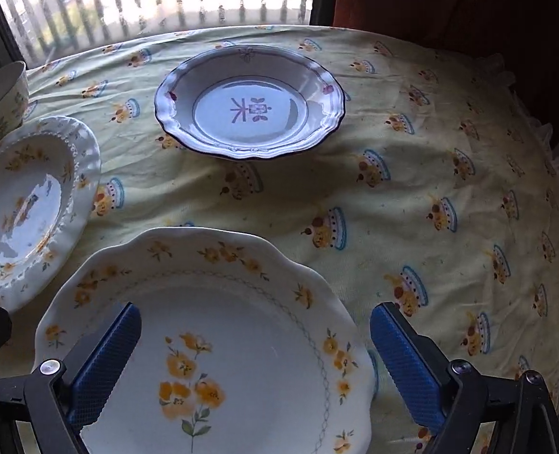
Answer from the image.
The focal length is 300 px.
depth from camera for point <260, 59>
Report lengths in centimeters. No need to be exact. Answer: ~29 centimeters.
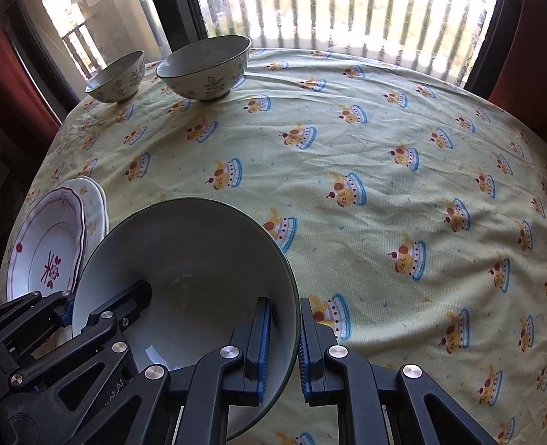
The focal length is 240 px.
depth from camera for point <224, 162>
Report lengths in centimeters. No need to be exact. Answer: ~24 centimeters.
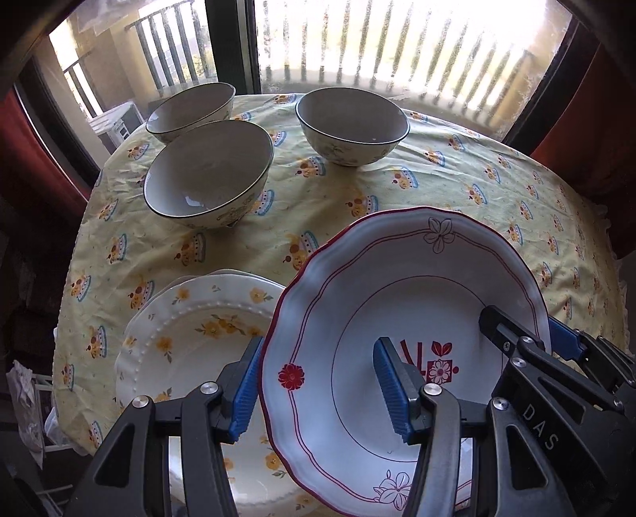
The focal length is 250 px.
depth from camera for point <364, 448>
Report lengths in centimeters. No need to be exact. Answer: ~11 centimeters.
